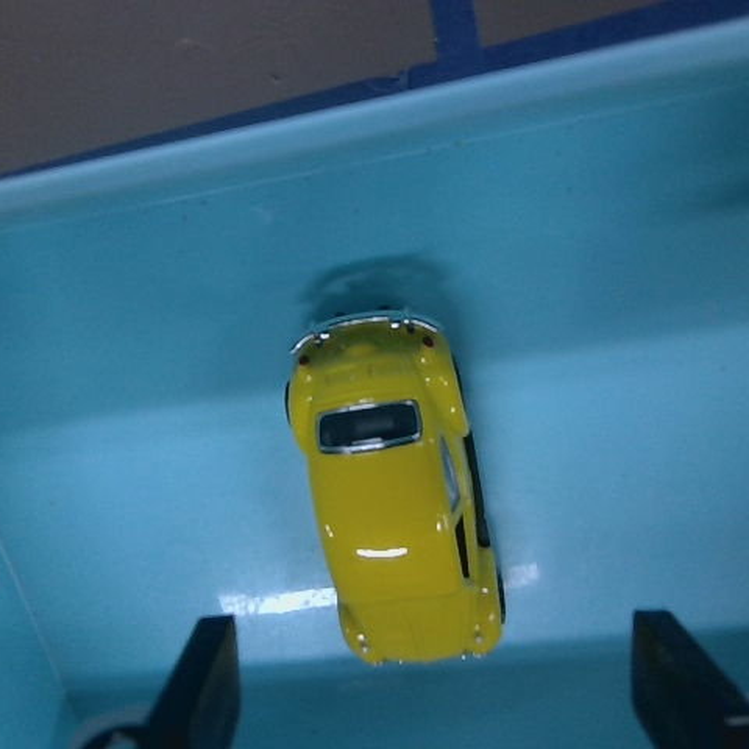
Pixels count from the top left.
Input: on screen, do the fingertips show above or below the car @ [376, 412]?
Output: below
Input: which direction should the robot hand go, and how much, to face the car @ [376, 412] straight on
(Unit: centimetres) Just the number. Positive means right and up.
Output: -1.2, 4.9
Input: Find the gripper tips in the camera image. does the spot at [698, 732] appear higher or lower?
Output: lower
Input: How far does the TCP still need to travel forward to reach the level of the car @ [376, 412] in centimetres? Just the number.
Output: 1.2
